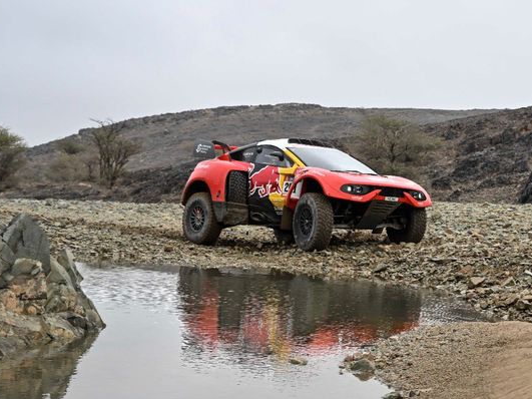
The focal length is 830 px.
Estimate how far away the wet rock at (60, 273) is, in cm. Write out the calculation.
Edge pixels: (50, 256), (72, 287)
Real span ≈ 33.6 cm
Span in the image = √((72 − 50)² + (287 − 256)²) = 38 px
Distance = focal length × real span ÷ span in the image = 830 × 33.6 ÷ 38 = 733.9 cm
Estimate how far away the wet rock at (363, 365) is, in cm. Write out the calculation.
Edge pixels: (349, 367), (374, 366)
Real span ≈ 17.9 cm
Span in the image = √((374 − 349)² + (367 − 366)²) = 25 px
Distance = focal length × real span ÷ span in the image = 830 × 17.9 ÷ 25 = 594.3 cm
